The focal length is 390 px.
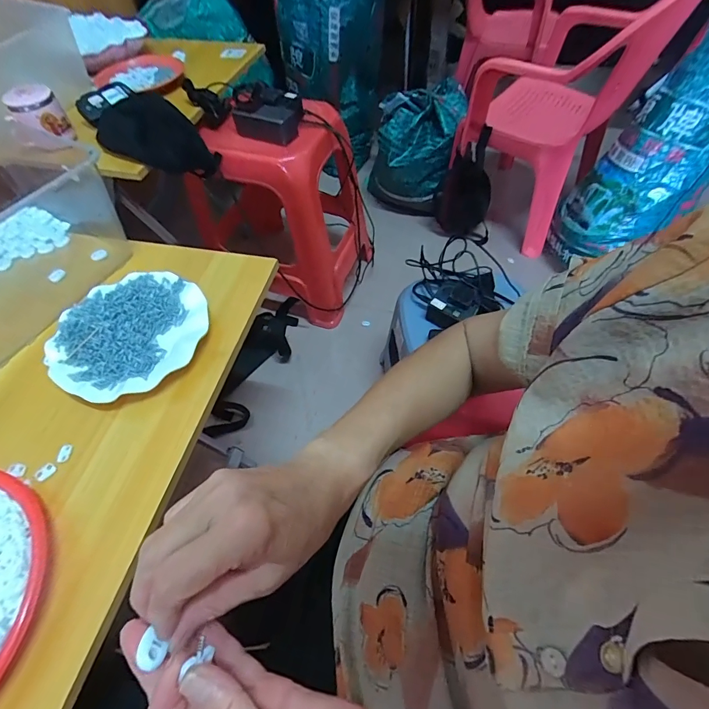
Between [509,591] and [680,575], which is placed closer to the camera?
[680,575]

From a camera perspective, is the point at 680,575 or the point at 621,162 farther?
the point at 621,162

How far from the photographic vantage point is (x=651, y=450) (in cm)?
19.8

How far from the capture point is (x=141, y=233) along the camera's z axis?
1.043 m

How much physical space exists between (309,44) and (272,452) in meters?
1.091

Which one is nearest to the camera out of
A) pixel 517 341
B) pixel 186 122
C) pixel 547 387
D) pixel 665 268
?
pixel 665 268

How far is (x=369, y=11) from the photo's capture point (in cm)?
99.5

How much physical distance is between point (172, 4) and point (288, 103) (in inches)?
27.83

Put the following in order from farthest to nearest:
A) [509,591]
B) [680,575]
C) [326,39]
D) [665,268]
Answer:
[326,39] → [509,591] → [665,268] → [680,575]

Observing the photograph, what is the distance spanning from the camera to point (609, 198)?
0.894 meters

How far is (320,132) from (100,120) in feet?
1.309

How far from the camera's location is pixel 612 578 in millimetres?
199

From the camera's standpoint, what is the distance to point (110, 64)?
2.763 feet

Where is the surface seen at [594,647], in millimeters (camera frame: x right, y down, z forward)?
(115, 141, 188)

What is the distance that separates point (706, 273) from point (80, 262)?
0.676 m

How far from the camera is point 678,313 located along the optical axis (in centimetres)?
19.8

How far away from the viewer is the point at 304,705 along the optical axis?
0.726 feet

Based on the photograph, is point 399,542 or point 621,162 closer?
point 399,542

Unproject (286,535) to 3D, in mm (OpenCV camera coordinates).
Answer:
(-38, 100, 216)

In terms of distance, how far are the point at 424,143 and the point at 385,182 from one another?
163mm

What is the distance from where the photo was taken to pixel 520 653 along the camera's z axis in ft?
0.703

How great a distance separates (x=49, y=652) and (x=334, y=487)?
0.310 meters

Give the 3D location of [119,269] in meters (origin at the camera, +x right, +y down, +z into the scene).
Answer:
(-0.339, -0.123, 0.564)
